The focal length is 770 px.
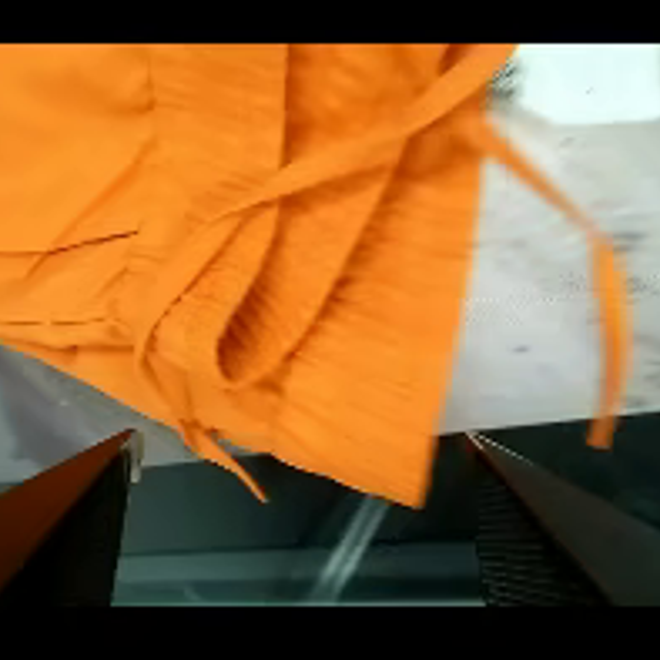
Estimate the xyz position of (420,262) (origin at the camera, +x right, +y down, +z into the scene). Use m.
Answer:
(0.033, -0.024, 0.282)

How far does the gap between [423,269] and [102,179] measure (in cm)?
13.8

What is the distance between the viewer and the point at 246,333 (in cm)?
29.2

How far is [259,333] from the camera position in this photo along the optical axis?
0.291m

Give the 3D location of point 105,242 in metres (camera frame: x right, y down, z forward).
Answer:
(-0.095, -0.037, 0.323)

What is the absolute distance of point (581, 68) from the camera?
0.851ft

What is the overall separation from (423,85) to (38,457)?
27.2 cm

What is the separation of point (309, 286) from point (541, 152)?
9.2 cm

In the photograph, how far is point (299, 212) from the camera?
285 millimetres

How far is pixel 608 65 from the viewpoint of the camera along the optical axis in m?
0.257

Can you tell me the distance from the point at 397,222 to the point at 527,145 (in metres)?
0.051

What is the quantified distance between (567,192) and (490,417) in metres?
0.088

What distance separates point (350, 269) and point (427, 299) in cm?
3.0

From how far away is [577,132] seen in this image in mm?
264

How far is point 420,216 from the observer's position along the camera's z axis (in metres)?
0.279

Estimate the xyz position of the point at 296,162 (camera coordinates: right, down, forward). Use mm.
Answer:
(-12, -60, 277)

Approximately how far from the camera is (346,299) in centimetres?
28.9

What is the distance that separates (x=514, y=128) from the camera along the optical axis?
270 mm
